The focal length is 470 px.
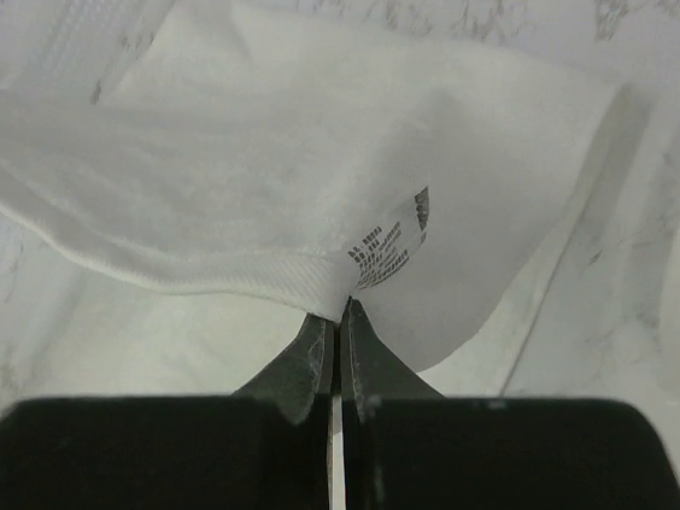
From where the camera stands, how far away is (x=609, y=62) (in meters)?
0.346

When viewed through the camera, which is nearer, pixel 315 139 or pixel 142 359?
pixel 315 139

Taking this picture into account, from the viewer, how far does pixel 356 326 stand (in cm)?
11.8

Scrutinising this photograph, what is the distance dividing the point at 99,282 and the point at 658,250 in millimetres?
487

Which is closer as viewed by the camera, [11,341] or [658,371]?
[658,371]

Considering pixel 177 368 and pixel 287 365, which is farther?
pixel 177 368

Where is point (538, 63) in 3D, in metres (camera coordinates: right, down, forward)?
(0.152, -0.147, 0.355)

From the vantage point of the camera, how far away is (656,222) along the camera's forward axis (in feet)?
1.036

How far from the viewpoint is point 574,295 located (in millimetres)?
325

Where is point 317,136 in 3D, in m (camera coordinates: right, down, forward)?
(-0.018, -0.095, 0.377)

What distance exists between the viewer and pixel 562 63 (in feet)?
1.173

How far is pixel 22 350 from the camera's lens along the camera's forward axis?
49.5 centimetres

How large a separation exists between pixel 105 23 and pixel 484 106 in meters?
0.465

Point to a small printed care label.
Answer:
(388,244)

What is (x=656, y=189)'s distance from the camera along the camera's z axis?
0.319 meters

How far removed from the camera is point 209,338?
0.419 metres

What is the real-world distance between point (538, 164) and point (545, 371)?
5.66 inches

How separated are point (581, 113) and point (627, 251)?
0.103 metres
